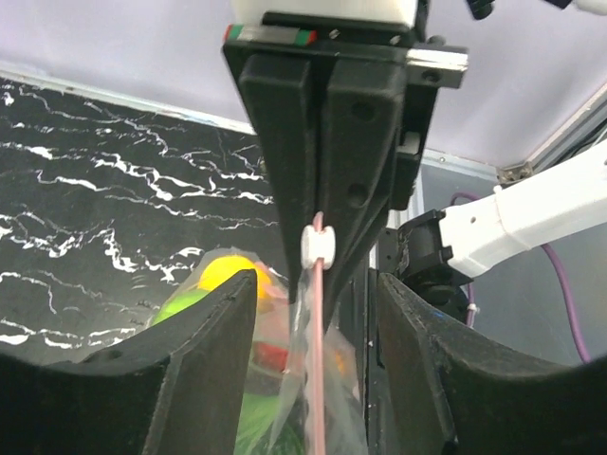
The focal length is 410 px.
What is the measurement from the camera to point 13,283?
0.45 meters

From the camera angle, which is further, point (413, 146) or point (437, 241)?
point (437, 241)

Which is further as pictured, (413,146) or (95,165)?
(95,165)

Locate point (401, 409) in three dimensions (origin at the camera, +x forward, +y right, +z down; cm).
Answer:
(10.2, 2.5, 4.6)

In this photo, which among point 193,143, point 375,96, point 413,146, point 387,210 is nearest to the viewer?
point 375,96

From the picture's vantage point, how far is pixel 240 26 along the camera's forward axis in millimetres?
135

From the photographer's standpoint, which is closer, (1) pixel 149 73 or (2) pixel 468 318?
(2) pixel 468 318

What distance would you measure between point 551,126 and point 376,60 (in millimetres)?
666

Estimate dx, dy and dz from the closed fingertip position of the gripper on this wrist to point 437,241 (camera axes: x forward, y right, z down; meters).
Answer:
(0.269, 0.135, -0.005)

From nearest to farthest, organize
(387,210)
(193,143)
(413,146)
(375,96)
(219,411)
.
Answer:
1. (219,411)
2. (375,96)
3. (413,146)
4. (387,210)
5. (193,143)

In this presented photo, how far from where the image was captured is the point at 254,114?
0.14m

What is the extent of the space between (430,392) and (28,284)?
491 millimetres

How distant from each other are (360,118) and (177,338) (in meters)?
0.08

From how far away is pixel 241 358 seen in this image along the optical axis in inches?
4.81

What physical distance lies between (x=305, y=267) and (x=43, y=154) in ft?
1.68

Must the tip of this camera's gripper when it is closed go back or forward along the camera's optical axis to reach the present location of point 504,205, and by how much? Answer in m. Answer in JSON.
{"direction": "forward", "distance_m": 0.224}

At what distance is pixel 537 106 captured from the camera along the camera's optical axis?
0.62 m

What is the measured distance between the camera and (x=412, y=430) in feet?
0.29

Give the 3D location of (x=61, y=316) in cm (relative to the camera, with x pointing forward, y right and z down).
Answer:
(43.9, -25.5, 9.4)

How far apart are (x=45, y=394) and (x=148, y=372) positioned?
2.0 centimetres

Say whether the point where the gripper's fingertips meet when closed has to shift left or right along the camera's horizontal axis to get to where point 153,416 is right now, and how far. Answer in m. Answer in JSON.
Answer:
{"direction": "left", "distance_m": 0.026}

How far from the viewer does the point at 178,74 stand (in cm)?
62.3

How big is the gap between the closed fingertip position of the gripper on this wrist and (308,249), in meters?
0.01

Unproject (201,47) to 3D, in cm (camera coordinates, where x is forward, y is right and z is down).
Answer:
(58.4, -14.3, -25.3)

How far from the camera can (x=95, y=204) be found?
1.687 ft

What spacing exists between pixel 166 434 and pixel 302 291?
99 millimetres

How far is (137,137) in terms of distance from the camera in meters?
0.58
